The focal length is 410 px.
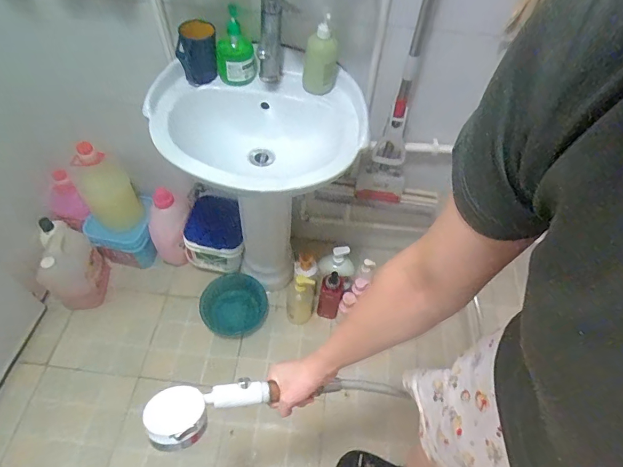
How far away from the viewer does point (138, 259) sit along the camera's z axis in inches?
55.99

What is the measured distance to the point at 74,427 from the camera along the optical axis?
1.192 metres

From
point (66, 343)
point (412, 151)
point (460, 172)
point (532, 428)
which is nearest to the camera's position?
point (460, 172)

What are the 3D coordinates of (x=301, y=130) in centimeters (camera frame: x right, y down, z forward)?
(-2.4, -25.5, 101.5)

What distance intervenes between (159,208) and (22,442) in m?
0.760

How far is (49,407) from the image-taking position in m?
1.212

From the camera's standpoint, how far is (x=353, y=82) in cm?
101.4

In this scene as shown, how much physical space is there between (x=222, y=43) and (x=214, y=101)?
0.409ft

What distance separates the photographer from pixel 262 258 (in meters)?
1.332

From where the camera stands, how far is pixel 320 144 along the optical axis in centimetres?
104.8

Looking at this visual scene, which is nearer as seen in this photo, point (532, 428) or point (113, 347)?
point (532, 428)

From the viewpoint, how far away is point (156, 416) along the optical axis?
0.537 m

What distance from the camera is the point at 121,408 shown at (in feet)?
3.981

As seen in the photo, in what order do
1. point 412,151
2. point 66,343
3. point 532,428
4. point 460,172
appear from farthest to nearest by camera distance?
1. point 66,343
2. point 412,151
3. point 532,428
4. point 460,172

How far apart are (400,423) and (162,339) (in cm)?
78.9

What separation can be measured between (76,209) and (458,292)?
1.379 m

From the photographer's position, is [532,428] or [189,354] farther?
[189,354]

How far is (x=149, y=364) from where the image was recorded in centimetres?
128.1

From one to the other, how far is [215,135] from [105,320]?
2.604 ft

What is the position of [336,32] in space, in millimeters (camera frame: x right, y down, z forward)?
(56, -444, 906)

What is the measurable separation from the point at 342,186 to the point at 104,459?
1037 millimetres

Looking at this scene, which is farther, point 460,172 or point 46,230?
point 46,230

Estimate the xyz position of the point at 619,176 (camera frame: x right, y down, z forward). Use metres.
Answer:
(0.244, -0.045, 0.325)
